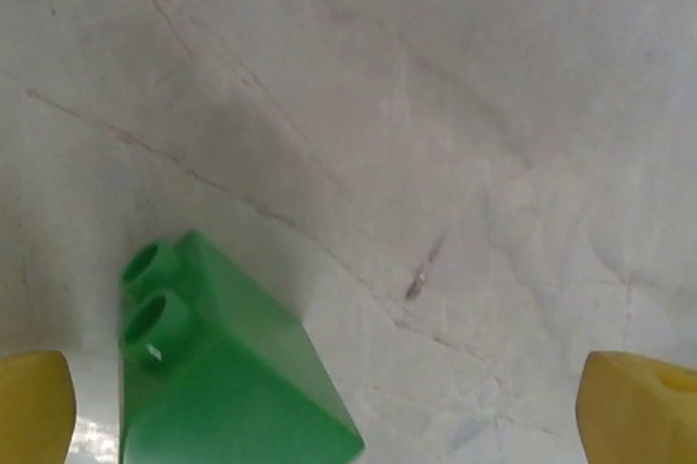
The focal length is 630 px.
- Is it a move to the right to line the TCP up with the green lego? (Y/N)
= N
